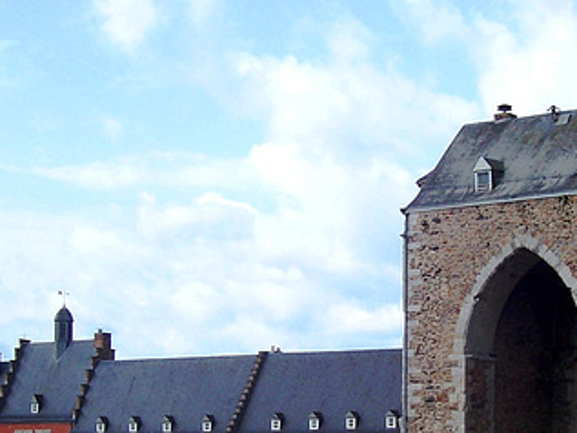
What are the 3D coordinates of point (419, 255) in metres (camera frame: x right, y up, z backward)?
(3.73, -1.11, -40.03)

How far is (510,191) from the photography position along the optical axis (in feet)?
127

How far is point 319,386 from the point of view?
54.7 meters

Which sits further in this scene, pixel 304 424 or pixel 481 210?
pixel 304 424

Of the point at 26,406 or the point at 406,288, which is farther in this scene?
the point at 26,406

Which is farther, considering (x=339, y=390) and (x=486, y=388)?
(x=339, y=390)

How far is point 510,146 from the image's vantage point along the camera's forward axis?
4058cm

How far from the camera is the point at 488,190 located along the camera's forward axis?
3929 centimetres

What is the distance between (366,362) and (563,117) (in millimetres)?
16588

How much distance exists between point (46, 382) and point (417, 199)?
29279mm

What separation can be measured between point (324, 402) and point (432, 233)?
1582 cm

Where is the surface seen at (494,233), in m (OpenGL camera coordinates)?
(5.63, -0.47, -38.48)

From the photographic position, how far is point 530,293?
41.3 m

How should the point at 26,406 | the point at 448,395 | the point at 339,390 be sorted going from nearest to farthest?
the point at 448,395 < the point at 339,390 < the point at 26,406

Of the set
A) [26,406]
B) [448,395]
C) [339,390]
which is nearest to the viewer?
[448,395]

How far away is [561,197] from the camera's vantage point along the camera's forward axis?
3734 cm

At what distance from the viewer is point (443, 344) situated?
3901 centimetres

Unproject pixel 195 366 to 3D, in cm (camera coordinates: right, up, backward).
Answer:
(-394, -637, -5985)

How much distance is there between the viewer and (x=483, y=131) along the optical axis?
4200 cm

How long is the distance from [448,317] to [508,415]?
3636mm

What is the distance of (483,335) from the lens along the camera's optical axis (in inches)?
1538

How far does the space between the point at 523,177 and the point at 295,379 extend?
1944cm

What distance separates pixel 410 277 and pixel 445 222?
6.20ft
